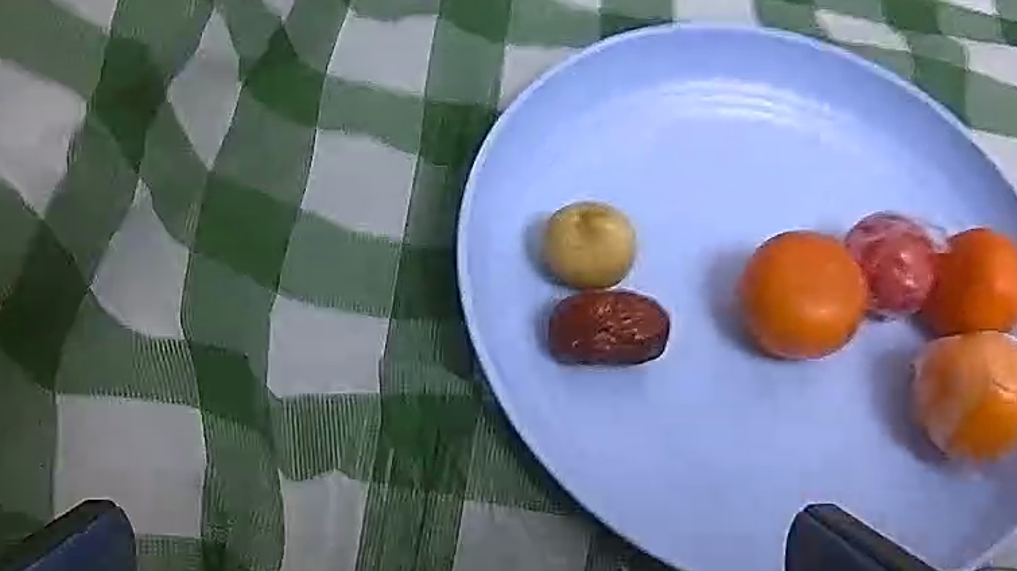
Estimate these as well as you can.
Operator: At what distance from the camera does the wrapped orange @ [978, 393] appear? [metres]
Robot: 0.253 metres
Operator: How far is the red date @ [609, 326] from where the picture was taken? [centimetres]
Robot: 27.1 centimetres
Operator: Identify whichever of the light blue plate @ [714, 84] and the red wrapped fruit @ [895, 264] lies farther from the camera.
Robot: the light blue plate
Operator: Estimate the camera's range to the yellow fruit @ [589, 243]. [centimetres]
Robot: 28.2 centimetres
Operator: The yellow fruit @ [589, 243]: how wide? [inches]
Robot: 1.1 inches
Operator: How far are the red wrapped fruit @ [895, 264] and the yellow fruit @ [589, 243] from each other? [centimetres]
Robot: 9.3 centimetres
